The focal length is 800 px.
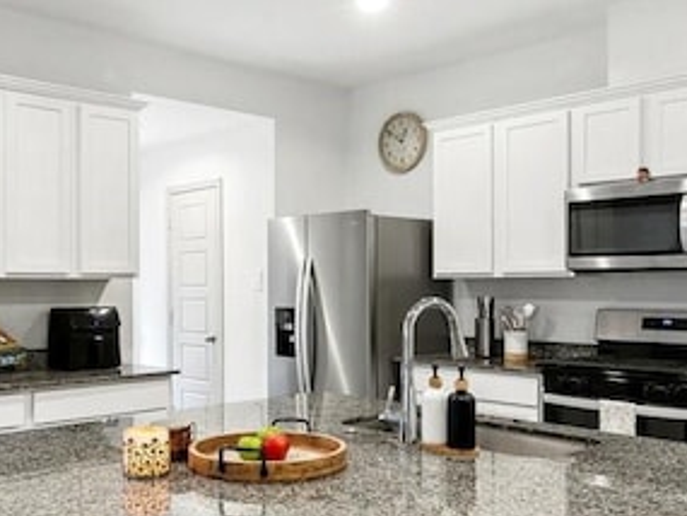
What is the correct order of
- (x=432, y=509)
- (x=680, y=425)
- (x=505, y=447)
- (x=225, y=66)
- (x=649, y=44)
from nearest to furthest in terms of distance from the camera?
1. (x=432, y=509)
2. (x=505, y=447)
3. (x=680, y=425)
4. (x=649, y=44)
5. (x=225, y=66)

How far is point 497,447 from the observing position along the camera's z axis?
2.29 metres

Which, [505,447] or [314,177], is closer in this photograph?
[505,447]

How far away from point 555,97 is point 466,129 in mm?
516

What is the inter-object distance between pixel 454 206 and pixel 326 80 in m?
1.49

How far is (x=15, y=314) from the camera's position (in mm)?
4071

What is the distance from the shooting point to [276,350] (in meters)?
5.11

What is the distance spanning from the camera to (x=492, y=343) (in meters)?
4.86

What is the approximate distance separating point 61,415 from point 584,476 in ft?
8.41

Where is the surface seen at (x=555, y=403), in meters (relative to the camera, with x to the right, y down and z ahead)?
(1.02, 0.71, 3.97)

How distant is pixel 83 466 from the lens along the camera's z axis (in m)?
1.81

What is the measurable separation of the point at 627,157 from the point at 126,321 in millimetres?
2831

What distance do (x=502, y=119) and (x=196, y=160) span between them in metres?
2.57

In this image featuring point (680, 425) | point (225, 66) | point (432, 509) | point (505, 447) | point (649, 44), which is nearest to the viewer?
point (432, 509)

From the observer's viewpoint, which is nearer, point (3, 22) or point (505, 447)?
point (505, 447)

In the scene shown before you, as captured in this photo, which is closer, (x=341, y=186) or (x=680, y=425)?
(x=680, y=425)

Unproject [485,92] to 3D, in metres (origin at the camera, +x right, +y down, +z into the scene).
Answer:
(0.88, -1.03, 5.17)

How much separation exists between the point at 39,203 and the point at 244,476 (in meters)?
2.60

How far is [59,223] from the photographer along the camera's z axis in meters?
3.92

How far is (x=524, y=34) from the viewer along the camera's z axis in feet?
15.6

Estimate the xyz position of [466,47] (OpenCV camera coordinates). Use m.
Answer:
(0.73, -1.27, 4.97)

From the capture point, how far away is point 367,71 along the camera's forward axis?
547cm

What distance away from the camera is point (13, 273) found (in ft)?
12.3
